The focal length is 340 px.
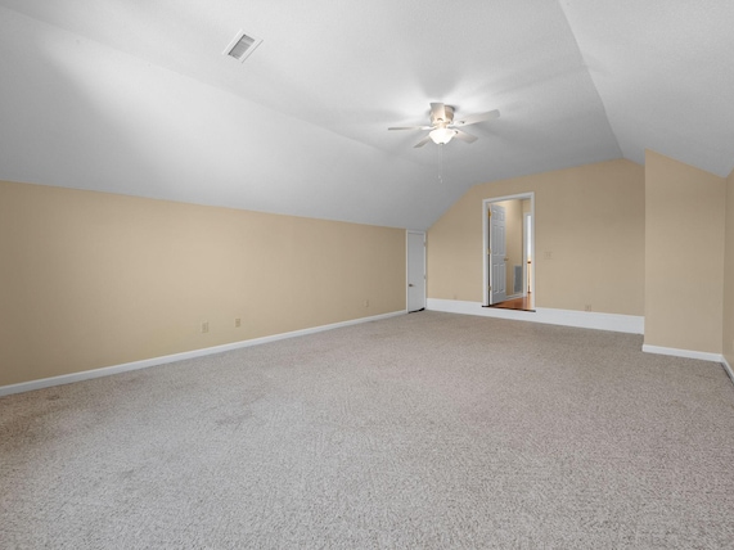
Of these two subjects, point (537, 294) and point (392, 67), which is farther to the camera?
point (537, 294)

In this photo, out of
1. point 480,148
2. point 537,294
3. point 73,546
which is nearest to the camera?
point 73,546

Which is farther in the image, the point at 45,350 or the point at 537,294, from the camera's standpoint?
the point at 537,294

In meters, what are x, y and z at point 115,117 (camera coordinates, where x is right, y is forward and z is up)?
(-2.20, 2.87, 1.37)

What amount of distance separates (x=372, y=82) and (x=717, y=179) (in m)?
3.93

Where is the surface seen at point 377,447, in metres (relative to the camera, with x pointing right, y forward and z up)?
(0.06, 2.09, -1.07)

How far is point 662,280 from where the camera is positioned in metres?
4.12

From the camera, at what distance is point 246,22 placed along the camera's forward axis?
2.14 m

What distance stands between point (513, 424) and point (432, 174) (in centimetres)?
445

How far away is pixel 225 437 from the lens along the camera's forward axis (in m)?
2.21

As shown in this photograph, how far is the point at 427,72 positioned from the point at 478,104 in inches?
34.0

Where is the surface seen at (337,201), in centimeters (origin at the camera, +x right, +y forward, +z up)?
(-48, 536, 118)

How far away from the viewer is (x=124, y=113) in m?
2.87

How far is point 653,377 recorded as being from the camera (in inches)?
132

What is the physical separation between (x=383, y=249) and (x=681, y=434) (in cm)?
512

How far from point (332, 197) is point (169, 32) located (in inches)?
122

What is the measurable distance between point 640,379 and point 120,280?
17.6 feet

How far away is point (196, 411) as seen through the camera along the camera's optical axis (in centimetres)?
261

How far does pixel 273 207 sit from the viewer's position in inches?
190

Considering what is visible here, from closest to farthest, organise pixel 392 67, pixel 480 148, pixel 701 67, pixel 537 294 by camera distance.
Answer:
1. pixel 701 67
2. pixel 392 67
3. pixel 480 148
4. pixel 537 294

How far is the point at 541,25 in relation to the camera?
226 centimetres

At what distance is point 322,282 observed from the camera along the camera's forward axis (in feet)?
18.6
